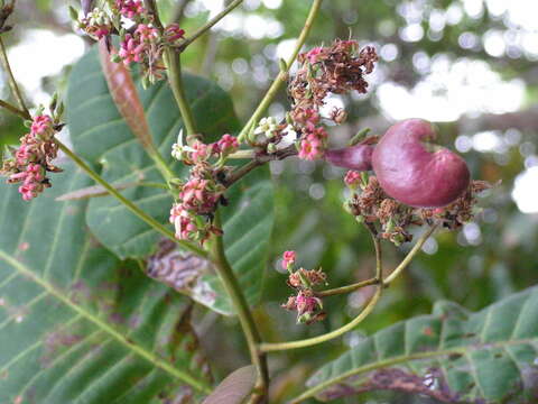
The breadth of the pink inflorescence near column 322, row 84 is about 2.4 cm.
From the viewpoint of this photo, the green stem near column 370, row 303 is 33.6 cm away.
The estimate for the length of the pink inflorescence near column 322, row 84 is 4.2 cm.
